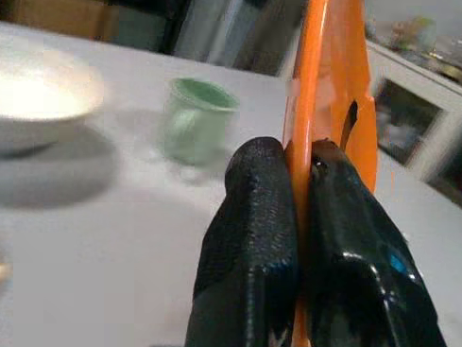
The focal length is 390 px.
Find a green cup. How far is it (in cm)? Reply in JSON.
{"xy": [195, 120], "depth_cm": 44.0}
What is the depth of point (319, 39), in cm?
8.2
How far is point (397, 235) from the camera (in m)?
0.065
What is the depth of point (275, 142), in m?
0.082
